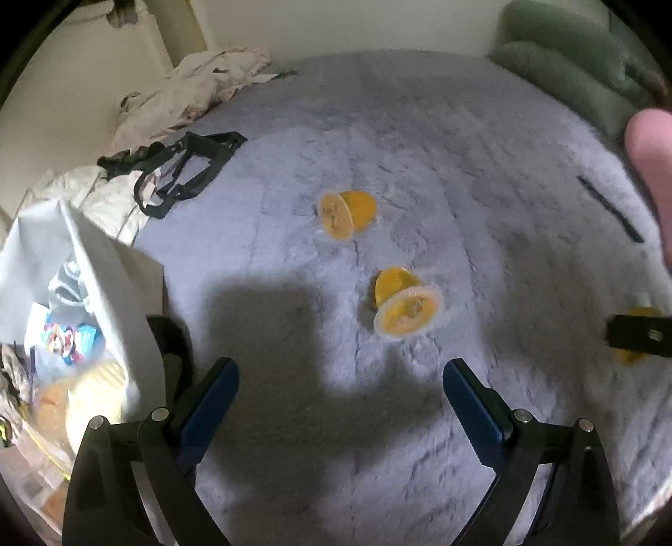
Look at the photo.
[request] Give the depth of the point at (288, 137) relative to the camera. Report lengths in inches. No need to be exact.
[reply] Estimated at 12 inches.
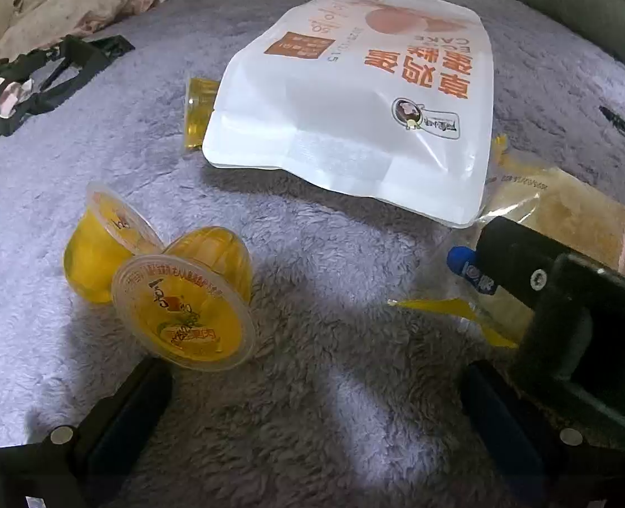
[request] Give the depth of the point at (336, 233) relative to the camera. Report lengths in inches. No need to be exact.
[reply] Estimated at 5 inches.
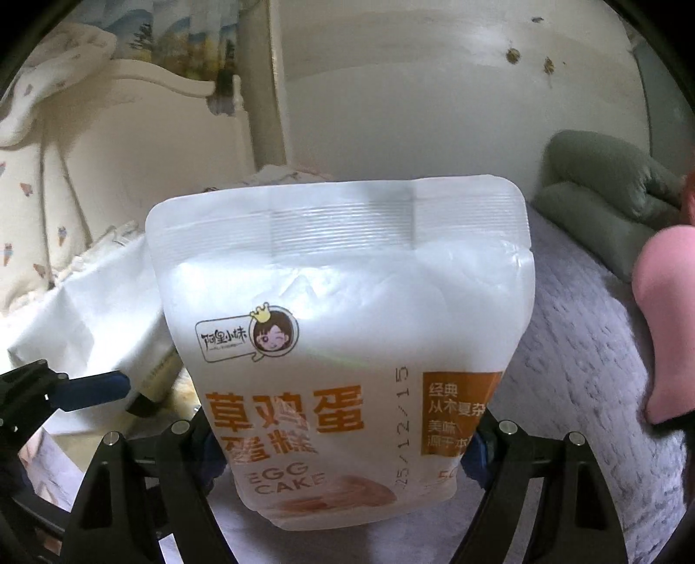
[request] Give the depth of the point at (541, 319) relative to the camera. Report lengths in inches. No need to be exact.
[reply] Estimated at 13 inches.
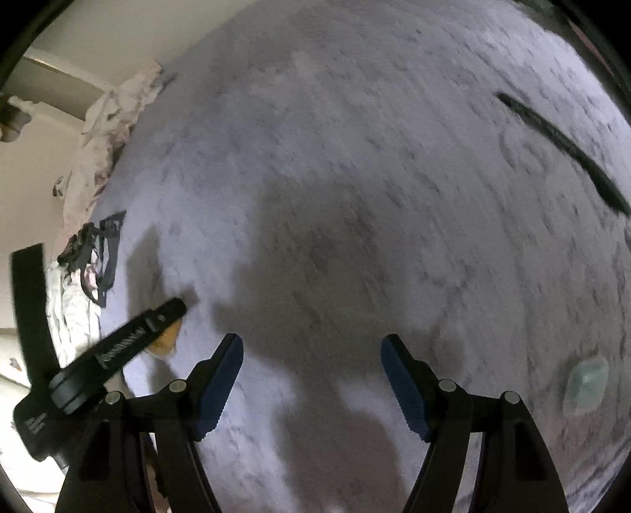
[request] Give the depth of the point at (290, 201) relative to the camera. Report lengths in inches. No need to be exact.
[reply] Estimated at 7 inches.
